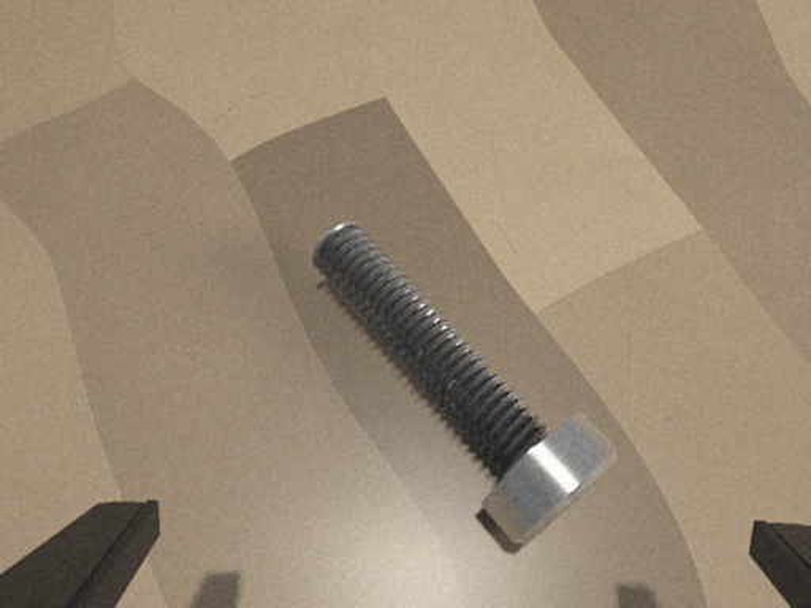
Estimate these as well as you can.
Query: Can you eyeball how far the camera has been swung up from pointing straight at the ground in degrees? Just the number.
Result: 25
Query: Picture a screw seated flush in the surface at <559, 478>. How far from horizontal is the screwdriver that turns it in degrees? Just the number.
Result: 80
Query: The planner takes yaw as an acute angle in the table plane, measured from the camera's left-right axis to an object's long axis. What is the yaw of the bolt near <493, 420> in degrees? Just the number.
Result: 50
